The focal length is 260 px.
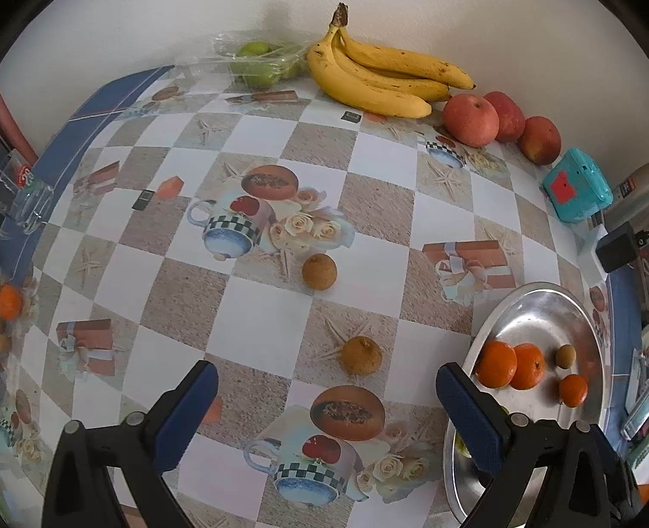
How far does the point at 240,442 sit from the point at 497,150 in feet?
1.44

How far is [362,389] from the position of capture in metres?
0.17

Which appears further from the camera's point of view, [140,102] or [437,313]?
[140,102]

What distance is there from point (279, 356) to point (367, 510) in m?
0.14

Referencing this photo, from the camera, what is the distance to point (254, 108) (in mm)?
271

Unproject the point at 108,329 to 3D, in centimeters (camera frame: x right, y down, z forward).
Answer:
(-18.9, 5.2, 16.7)

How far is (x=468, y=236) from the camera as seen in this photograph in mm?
221

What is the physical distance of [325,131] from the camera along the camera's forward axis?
0.26m

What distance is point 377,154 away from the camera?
0.814 feet

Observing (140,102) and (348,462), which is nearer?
(348,462)

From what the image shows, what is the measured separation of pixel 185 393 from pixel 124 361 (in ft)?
0.48

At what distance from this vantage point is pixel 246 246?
0.670ft

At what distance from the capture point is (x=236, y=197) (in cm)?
22.2

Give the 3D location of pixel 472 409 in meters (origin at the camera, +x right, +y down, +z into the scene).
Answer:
(0.052, 0.050, 0.071)

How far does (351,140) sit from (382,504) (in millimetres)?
332

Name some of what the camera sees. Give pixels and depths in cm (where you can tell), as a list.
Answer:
- brown round fruit (362, 355): 15.6 cm
- glass mug (16, 194)

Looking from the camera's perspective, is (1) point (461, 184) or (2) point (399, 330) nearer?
(2) point (399, 330)

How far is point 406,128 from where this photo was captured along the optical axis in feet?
0.90
